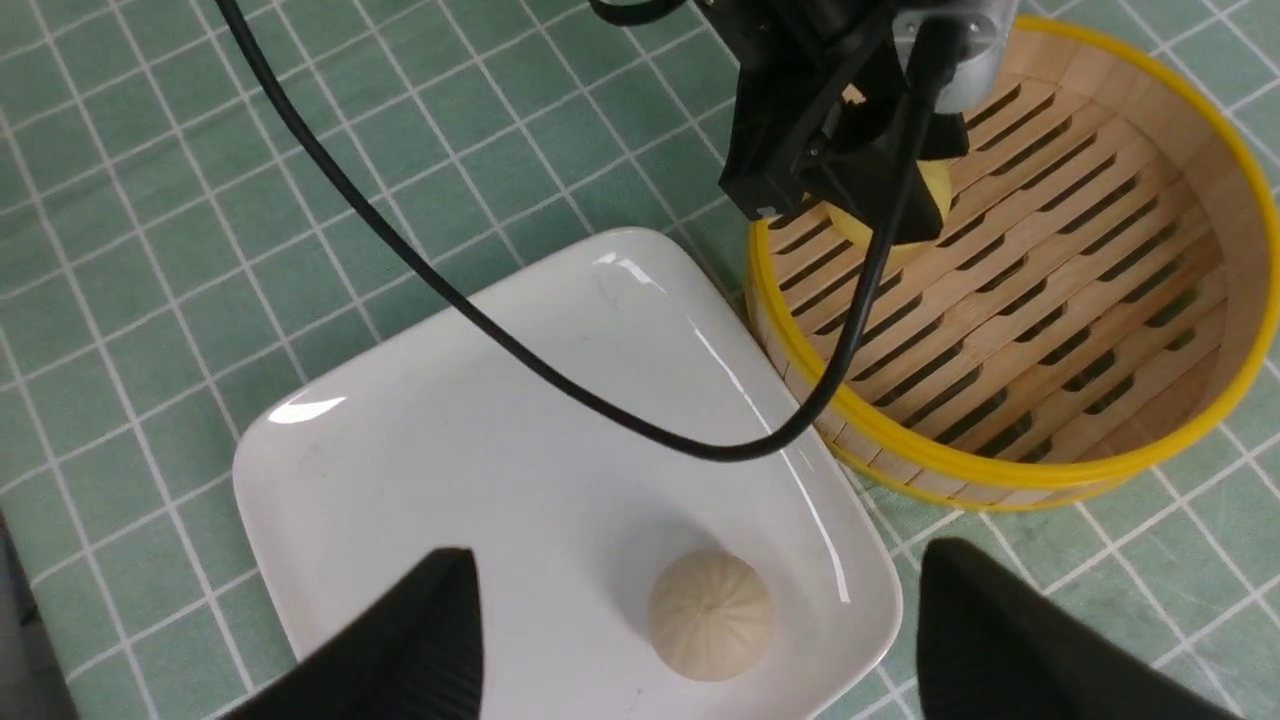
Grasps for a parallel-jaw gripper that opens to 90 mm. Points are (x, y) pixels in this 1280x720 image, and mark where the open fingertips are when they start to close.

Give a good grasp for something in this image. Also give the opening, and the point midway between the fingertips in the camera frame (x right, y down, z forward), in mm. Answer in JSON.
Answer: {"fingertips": [[626, 608], [796, 628]], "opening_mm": 72, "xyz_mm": [22, 103, 387]}

